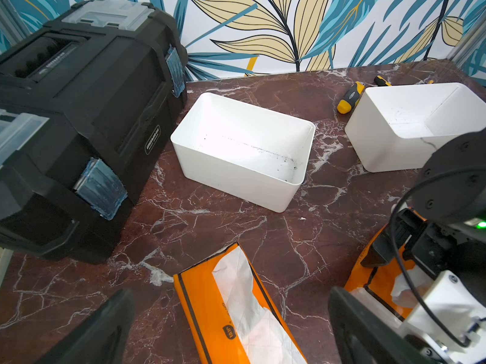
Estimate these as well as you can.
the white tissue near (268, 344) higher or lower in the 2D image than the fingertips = lower
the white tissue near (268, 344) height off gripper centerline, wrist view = down 14cm
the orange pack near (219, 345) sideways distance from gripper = left 1cm
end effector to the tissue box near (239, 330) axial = 6cm
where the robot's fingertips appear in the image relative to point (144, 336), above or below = above
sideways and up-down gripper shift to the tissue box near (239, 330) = right 1cm; down 13cm
